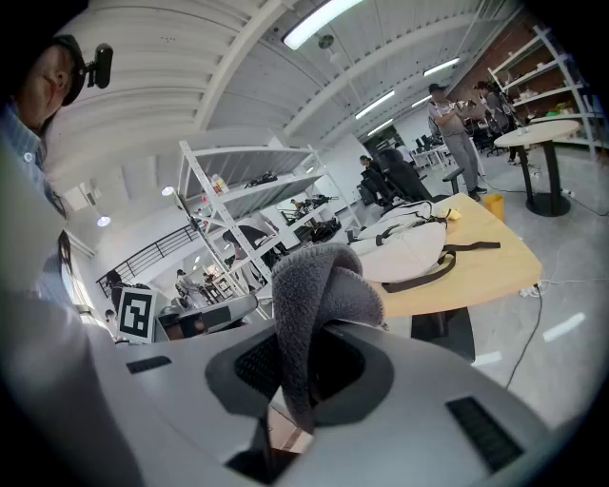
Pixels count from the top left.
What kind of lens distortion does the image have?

Strong fisheye distortion with dark corners

Work out how far the cloth @ x=313, y=295 is from the camera's viewpoint.

0.077 m.

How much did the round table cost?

The photo doesn't show what the round table cost.

Is it the spot at pixel x=365, y=264 or the point @ x=415, y=246 that's closer to the camera?

The point @ x=415, y=246.

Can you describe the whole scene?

A gripper is holding a fuzzy grey cloth in a large indoor workspace with white shelving and a curved-looking white ceiling. A wooden-topped table with a white item and dark straps on it is nearby, and a round table stands farther back. Several people are around the room, including one close to the camera at the left edge.

